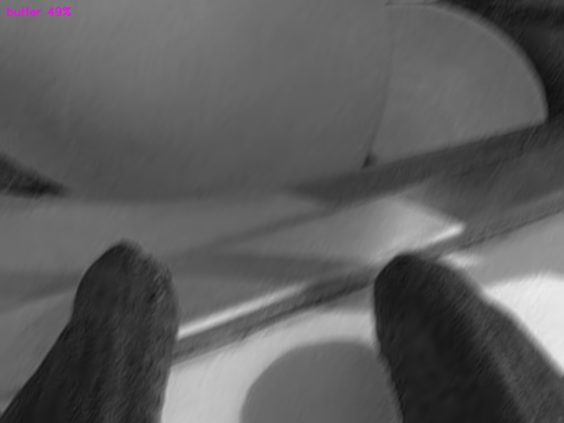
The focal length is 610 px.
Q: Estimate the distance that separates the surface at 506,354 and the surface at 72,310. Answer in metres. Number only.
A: 0.059
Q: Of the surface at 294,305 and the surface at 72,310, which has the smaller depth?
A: surface at 72,310
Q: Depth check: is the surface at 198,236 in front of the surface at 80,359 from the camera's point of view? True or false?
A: False.
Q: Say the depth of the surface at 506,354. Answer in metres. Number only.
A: 0.073
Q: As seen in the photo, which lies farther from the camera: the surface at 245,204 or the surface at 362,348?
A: surface at 245,204
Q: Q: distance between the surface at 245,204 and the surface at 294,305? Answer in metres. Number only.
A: 0.034
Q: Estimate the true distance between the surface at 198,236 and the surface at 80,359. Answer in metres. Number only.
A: 0.067
